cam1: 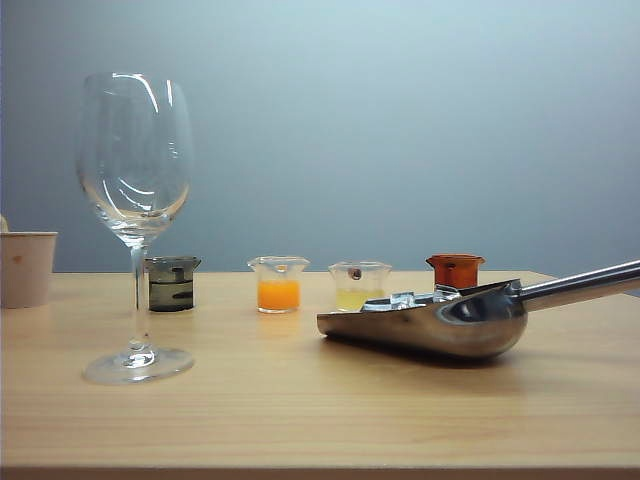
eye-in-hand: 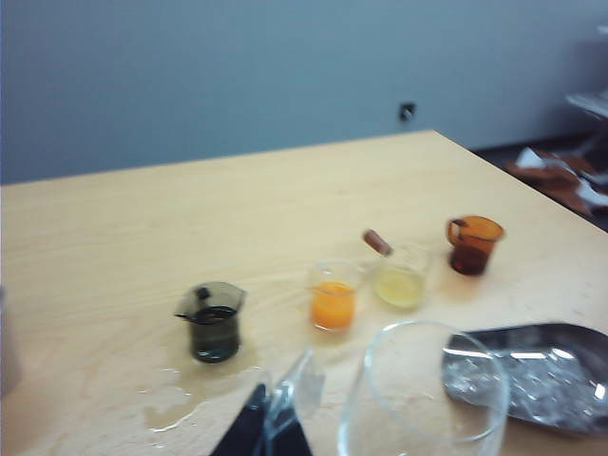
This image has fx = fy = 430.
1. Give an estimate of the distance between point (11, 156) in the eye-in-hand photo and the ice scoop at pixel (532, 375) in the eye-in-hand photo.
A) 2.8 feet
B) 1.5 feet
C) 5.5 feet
C)
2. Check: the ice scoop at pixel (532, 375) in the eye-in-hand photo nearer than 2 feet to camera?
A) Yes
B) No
A)
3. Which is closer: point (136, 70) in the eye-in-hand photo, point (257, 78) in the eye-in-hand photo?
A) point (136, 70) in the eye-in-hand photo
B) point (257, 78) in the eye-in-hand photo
A)
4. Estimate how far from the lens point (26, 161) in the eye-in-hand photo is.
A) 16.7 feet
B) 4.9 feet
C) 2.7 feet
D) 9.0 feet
B)
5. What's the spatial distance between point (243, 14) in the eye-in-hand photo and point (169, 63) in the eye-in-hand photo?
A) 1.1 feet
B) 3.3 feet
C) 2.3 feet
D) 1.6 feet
A)
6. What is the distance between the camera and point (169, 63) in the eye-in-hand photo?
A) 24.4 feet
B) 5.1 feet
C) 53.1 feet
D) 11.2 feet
B)
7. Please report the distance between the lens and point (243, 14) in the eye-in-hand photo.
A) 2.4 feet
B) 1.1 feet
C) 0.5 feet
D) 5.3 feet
D)
